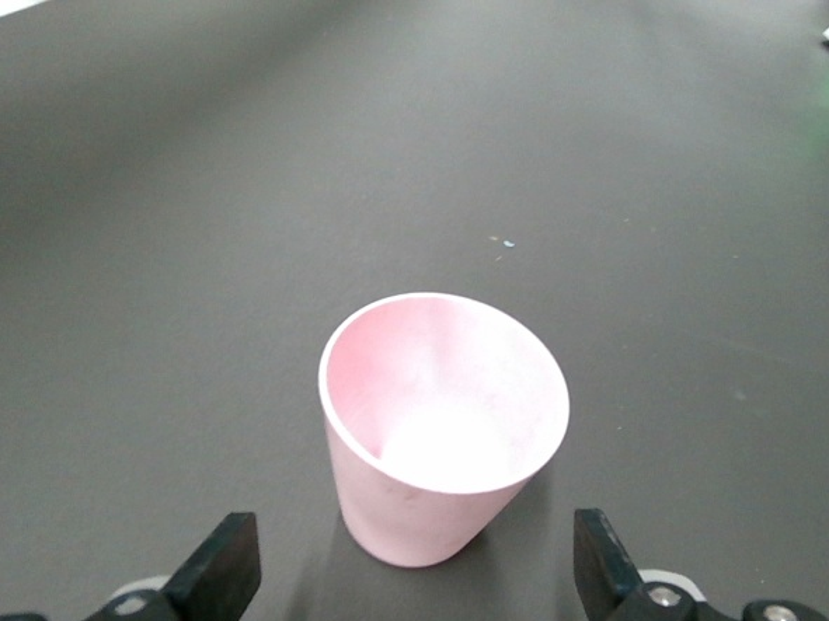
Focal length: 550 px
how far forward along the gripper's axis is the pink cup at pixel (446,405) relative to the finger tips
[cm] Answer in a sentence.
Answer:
For the fingertips to be even with the pink cup at pixel (446,405), the arm must advance 5.8 cm.
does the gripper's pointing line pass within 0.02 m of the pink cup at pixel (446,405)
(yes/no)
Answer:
no
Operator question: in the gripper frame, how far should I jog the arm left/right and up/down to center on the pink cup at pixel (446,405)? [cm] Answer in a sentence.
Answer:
Aligning the claw with the pink cup at pixel (446,405) in the gripper's frame takes 0.8 cm to the right and 3.2 cm up.
